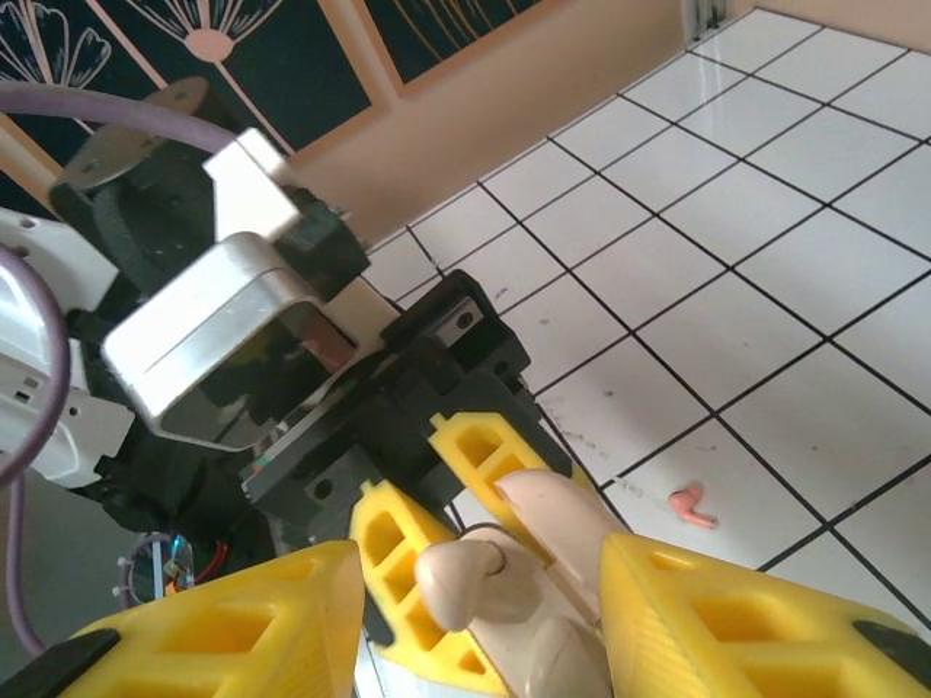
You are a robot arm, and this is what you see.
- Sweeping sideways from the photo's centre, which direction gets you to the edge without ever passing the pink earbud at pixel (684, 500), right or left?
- left
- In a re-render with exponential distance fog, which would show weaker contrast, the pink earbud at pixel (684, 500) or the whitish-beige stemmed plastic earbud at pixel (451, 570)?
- the pink earbud
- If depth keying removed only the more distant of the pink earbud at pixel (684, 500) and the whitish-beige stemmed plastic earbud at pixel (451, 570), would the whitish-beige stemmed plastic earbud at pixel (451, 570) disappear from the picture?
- no
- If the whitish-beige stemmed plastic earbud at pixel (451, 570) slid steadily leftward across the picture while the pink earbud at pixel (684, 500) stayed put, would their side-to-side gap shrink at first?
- no
